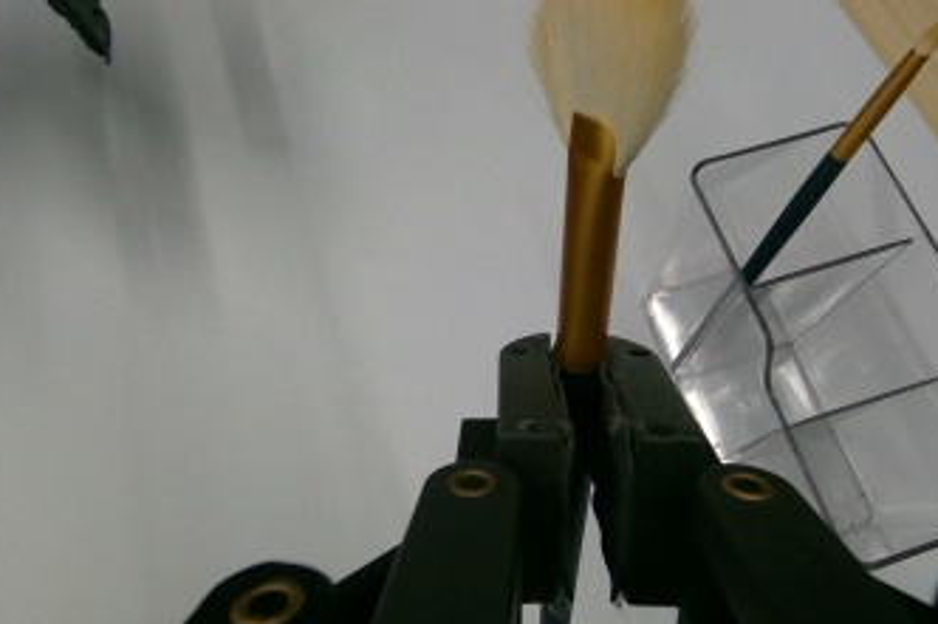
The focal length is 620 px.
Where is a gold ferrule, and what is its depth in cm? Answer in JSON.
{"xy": [591, 184], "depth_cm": 8.6}
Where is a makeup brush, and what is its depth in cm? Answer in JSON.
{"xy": [608, 43], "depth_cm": 8.0}
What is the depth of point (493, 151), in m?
0.322
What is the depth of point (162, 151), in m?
0.328
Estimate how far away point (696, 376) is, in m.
0.245
